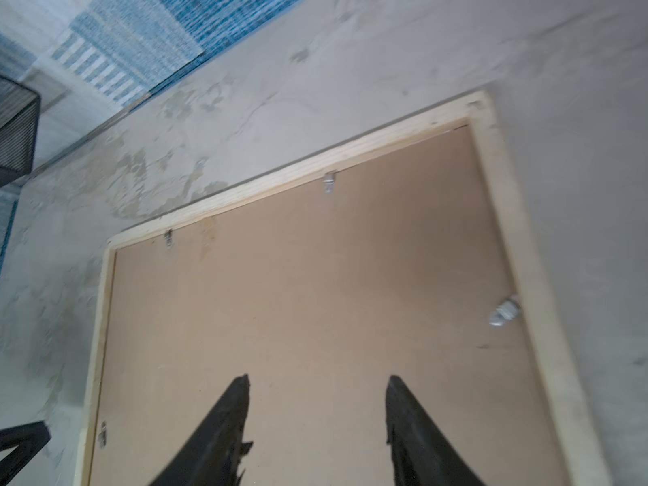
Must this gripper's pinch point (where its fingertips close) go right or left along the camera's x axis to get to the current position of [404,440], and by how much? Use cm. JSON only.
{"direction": "right", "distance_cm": 2.6}

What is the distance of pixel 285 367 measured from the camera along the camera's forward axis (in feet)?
0.730

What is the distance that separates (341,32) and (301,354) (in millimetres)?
287

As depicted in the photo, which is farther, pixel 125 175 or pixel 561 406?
pixel 125 175

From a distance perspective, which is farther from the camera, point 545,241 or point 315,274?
point 315,274

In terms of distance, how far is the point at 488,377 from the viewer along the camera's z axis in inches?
6.49

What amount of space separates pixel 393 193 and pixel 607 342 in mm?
142

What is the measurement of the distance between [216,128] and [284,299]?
0.219 meters

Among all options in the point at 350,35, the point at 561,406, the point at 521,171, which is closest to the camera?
the point at 561,406

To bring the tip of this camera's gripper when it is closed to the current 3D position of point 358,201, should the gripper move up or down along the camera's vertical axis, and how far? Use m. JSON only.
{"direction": "up", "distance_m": 0.081}

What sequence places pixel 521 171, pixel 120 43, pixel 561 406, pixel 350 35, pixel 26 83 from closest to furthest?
pixel 561 406 < pixel 521 171 < pixel 350 35 < pixel 120 43 < pixel 26 83

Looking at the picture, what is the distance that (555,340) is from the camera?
0.510ft

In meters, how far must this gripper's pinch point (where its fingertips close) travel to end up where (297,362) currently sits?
0.132

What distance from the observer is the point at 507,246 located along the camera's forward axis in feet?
0.571

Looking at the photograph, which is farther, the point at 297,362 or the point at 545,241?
the point at 297,362

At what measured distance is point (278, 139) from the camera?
27.7 cm

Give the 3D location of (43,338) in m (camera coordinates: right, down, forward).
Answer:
(-0.435, 0.139, 0.411)

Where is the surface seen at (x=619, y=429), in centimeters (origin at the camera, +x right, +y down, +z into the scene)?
(14.4, 8.6, 13.9)

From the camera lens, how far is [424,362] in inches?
7.10

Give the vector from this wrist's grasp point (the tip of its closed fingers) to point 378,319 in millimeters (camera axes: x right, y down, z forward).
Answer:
(42, 2, 104)

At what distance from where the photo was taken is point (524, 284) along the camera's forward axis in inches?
6.57

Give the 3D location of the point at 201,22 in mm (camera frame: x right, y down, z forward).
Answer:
(-164, -275, 357)

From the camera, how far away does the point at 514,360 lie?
0.161 meters

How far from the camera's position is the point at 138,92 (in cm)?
44.6

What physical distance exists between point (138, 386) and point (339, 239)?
0.887 feet

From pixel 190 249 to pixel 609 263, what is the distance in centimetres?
33.9

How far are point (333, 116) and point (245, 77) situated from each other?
145mm
